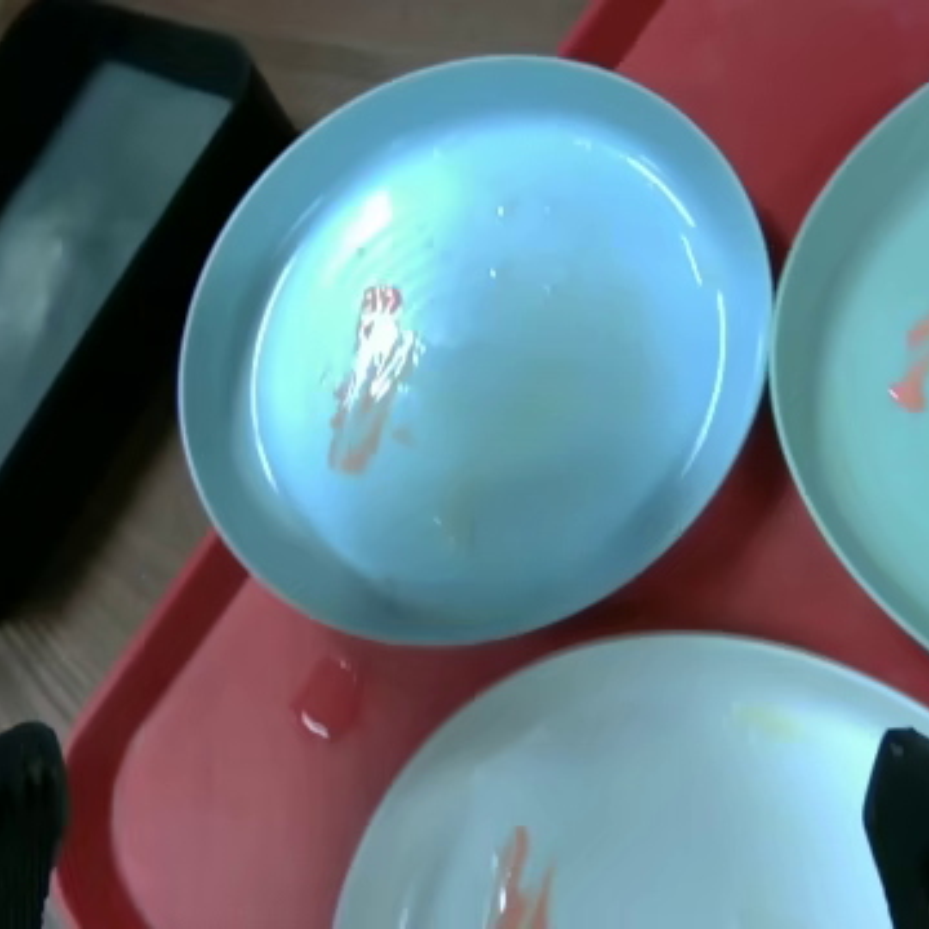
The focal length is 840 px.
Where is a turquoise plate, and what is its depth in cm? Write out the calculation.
Location: (478, 336)
Edges: (254, 572), (696, 130)
Size in pixels = sqrt((696 - 254)^2 + (572 - 130)^2) = 625 px
Real size: about 18.2 cm
Distance from the camera = focal length * real size / size in pixels = 840 * 18.2 / 625 = 24.5 cm
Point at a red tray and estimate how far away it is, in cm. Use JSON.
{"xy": [225, 803], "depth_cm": 26.6}
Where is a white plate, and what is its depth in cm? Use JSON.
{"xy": [672, 749], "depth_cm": 21.2}
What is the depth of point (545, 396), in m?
0.251
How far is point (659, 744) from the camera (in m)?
0.214
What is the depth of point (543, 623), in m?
0.219
